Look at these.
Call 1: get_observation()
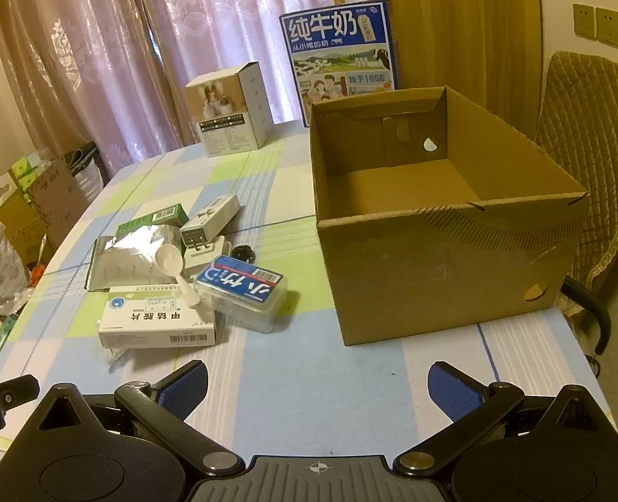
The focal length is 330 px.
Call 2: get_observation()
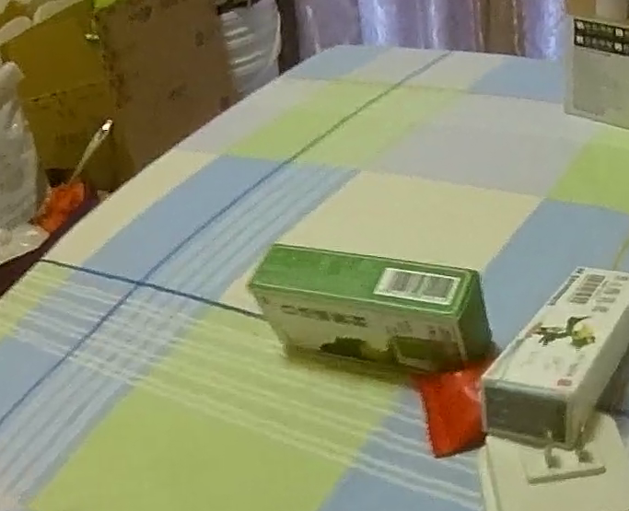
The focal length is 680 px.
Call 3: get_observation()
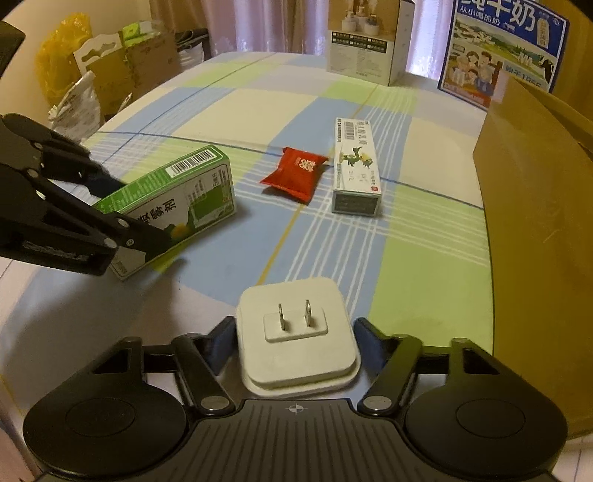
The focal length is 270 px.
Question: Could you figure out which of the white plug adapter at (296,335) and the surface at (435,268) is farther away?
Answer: The surface at (435,268).

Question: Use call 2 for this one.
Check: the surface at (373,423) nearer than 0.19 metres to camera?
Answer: No.

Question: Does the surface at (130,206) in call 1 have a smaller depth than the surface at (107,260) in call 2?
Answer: No.

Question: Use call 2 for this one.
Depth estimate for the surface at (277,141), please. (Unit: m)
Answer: Approx. 0.606 metres.

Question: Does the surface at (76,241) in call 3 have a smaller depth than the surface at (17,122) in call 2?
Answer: Yes.

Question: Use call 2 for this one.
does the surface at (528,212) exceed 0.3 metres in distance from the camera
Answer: Yes.

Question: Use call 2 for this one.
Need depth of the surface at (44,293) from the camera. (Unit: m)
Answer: Approx. 0.490 metres.

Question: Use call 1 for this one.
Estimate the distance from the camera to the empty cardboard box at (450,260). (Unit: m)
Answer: Approx. 0.222 metres.

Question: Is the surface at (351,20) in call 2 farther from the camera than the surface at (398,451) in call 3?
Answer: Yes.

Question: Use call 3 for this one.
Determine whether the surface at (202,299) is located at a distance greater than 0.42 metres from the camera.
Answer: No.

